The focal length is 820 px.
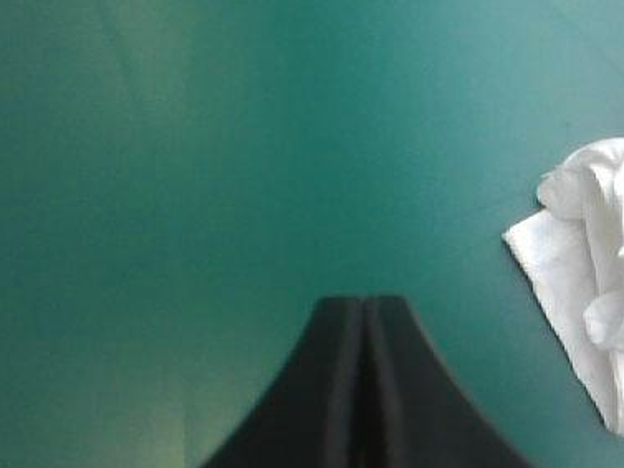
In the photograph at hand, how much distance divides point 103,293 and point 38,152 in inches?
3.19

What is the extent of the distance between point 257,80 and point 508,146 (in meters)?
0.126

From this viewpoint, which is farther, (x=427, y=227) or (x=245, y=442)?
(x=427, y=227)

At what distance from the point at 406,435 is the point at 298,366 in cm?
1.9

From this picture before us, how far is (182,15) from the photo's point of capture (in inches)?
16.22

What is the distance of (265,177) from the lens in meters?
0.390

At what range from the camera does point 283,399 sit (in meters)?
0.090

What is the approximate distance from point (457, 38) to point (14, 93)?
0.229 metres

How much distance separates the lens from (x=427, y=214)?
14.56 inches

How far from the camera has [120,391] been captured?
15.50 inches

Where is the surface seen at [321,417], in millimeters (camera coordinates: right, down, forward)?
(1, 19, 86)

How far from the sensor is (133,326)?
396mm

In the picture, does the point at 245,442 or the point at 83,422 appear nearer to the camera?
the point at 245,442

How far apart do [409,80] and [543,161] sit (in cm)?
7.3

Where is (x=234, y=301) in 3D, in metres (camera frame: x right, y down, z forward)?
(-0.036, 0.031, 0.386)

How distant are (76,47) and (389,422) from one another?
14.95 inches

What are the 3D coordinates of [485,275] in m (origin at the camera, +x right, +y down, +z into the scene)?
(0.076, 0.018, 0.360)

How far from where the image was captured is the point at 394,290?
1.211ft

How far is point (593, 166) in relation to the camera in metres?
0.321

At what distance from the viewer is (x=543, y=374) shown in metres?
0.350

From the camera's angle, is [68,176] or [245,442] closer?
[245,442]
